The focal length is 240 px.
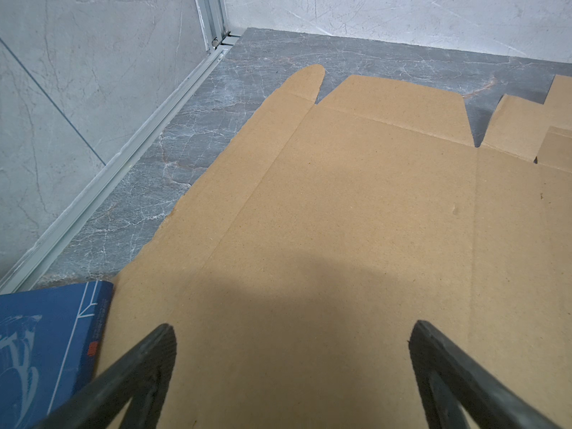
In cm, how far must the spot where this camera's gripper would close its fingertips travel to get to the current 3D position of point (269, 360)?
5.1

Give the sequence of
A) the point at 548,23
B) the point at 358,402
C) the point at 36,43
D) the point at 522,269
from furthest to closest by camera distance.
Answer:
the point at 548,23
the point at 36,43
the point at 522,269
the point at 358,402

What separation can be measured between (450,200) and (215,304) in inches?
7.36

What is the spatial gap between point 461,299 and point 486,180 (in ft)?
0.346

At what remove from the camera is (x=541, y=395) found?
0.404 feet

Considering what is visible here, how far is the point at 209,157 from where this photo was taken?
8.67 inches

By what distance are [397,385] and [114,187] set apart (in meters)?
0.243

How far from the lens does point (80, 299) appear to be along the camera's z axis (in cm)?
14.4

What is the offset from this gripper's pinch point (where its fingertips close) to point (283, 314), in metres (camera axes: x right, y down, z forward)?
(-0.004, 0.010, 0.052)

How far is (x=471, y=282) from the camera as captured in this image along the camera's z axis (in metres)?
0.152

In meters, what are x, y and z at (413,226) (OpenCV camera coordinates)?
(0.094, 0.008, 0.175)

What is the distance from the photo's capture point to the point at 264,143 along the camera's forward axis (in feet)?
0.742

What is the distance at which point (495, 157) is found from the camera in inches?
8.12

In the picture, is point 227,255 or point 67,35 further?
point 67,35

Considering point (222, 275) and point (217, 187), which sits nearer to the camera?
point (222, 275)

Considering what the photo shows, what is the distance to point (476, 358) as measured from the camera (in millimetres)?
132

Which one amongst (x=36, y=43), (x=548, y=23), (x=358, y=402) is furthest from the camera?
(x=548, y=23)

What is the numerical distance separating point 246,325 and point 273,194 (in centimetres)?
9.2

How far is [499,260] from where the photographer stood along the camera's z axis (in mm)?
159

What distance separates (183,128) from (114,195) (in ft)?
0.287

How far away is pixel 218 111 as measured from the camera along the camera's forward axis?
25.8cm

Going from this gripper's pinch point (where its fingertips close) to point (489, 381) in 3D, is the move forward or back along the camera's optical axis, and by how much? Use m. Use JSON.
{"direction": "back", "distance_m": 0.036}

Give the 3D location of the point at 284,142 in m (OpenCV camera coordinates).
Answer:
(-0.001, -0.065, 0.226)

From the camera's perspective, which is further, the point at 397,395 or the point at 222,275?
the point at 222,275

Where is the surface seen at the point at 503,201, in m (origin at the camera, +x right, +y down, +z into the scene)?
(0.170, -0.010, 0.183)

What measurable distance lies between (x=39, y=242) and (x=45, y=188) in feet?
0.166

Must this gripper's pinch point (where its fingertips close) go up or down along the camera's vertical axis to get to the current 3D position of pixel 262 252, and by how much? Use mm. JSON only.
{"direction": "up", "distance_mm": 22}
